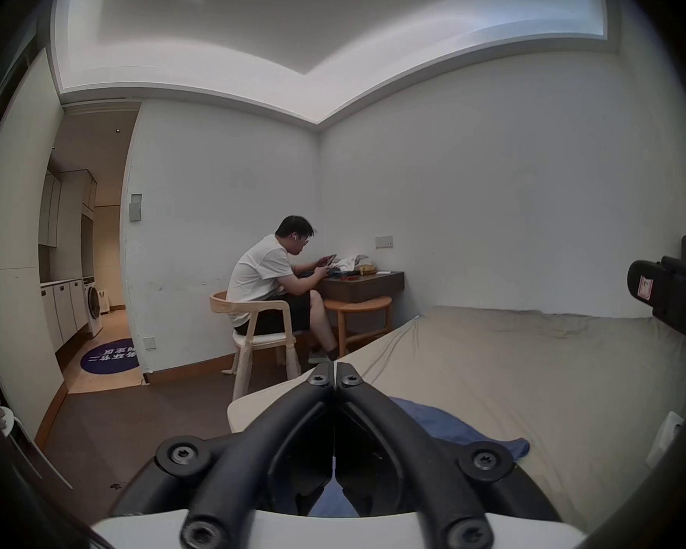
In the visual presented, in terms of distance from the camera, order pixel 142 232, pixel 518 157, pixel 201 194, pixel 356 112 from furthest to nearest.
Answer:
pixel 356 112, pixel 201 194, pixel 142 232, pixel 518 157

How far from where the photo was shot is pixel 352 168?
1969 millimetres

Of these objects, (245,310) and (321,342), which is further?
(321,342)

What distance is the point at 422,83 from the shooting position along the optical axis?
132.1 cm

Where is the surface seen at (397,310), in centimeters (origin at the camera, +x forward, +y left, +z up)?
(182.1, -45.6, -30.8)

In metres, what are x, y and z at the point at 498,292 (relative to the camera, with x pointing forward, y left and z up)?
(1.233, -1.023, -0.128)

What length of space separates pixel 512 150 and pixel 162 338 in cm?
277.5

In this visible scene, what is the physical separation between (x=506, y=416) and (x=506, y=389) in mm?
129

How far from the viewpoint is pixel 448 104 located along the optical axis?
123.0 cm

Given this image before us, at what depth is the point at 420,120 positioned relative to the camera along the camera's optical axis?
1.418 metres

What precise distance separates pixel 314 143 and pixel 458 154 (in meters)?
1.635

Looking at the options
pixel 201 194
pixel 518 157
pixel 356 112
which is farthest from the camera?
pixel 356 112

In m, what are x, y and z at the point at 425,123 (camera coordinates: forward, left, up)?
(1.397, -0.656, 1.174)

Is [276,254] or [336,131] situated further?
[336,131]

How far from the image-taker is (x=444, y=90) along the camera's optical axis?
3.999 ft

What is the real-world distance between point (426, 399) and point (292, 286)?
3.125 ft

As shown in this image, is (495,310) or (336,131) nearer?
(495,310)

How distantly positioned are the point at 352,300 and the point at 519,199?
1.258 metres

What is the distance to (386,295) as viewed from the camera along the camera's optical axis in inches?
61.96

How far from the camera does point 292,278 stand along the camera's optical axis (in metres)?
1.292

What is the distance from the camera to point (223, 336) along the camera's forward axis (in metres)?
1.619

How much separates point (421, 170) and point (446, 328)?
1154mm

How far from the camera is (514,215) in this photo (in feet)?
3.607
